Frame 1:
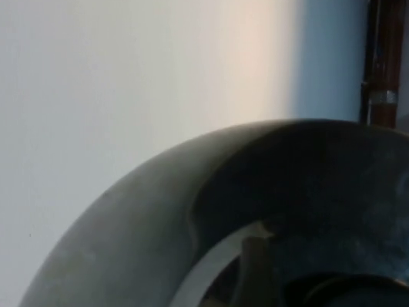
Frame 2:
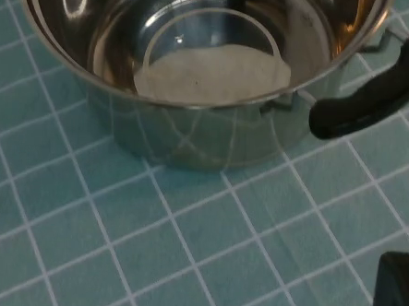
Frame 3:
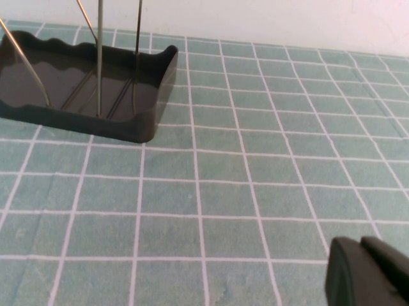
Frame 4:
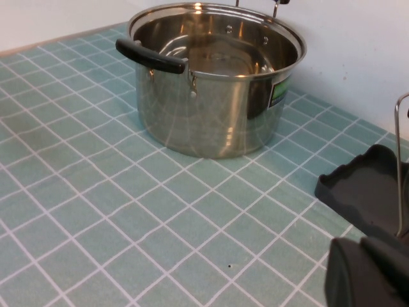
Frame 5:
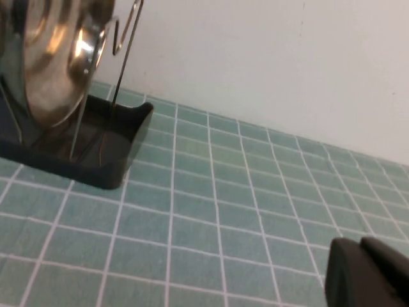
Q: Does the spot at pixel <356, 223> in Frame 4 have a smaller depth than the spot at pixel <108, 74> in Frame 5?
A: yep
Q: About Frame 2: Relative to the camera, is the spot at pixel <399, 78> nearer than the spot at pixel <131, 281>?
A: yep
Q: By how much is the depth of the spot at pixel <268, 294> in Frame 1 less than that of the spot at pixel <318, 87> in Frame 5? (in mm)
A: 498 millimeters
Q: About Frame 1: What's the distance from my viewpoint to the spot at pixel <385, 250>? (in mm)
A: 127 millimeters
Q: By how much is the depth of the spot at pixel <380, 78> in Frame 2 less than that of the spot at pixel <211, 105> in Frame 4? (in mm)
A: 157 millimeters
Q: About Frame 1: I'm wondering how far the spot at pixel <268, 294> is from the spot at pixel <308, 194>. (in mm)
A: 49 millimeters
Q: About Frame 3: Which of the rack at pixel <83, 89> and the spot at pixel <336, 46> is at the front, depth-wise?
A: the rack at pixel <83, 89>
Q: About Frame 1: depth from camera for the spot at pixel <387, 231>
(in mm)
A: 127 millimeters
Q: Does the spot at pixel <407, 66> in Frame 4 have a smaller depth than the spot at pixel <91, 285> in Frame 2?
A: nope
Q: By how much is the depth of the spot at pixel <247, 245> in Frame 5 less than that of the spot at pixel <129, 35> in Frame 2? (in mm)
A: 83 millimeters
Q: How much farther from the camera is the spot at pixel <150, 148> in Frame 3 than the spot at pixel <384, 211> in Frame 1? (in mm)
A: 243 millimeters
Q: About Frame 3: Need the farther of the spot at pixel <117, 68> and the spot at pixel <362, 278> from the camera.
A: the spot at pixel <117, 68>
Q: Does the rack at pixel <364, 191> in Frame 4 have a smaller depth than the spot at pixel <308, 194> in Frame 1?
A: nope
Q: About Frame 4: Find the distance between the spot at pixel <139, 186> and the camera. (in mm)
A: 448 millimeters
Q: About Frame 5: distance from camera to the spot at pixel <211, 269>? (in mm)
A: 342 millimeters
